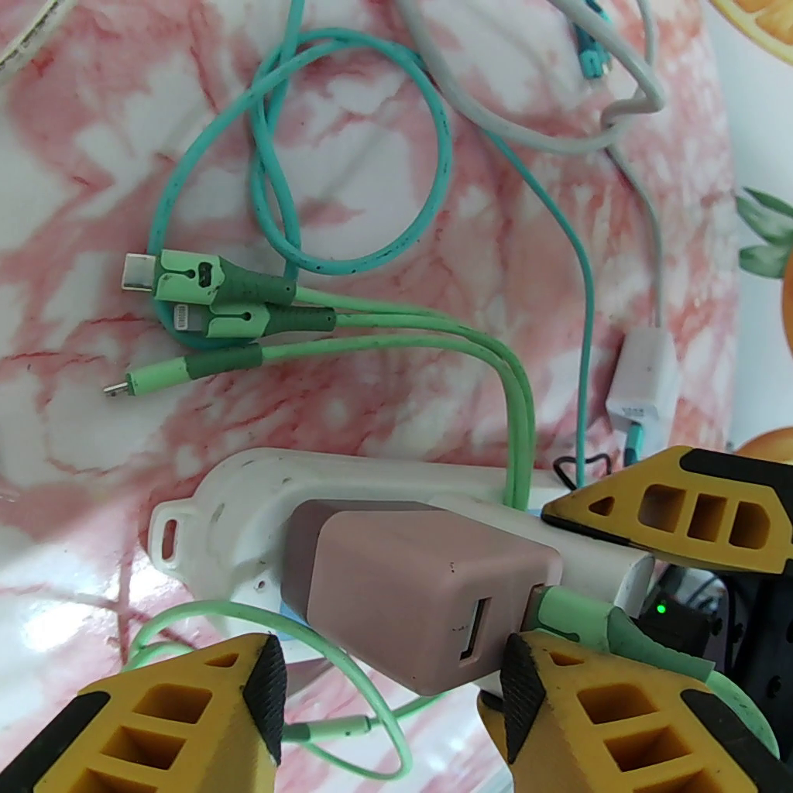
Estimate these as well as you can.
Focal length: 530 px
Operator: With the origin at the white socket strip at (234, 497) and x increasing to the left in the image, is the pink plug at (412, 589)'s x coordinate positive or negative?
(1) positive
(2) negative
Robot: (2) negative
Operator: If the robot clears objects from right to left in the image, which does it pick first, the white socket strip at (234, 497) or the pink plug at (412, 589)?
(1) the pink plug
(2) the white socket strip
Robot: (1) the pink plug
